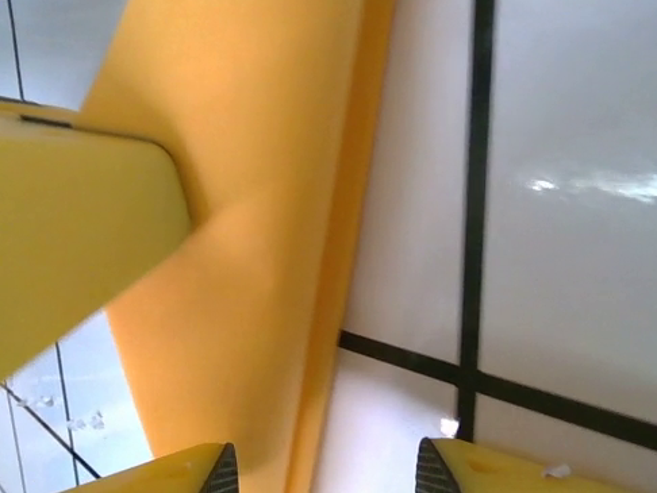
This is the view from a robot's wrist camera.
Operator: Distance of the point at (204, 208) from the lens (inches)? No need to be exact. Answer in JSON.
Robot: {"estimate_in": 4}
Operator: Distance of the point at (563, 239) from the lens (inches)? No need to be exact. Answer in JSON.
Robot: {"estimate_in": 3}
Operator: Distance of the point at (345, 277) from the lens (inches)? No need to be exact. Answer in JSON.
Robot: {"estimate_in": 4}
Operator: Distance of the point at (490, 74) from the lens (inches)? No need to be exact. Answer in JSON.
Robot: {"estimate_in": 3}
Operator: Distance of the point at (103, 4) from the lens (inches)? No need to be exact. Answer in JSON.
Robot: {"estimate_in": 6}
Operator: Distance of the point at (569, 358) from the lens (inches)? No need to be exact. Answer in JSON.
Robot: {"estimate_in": 3}
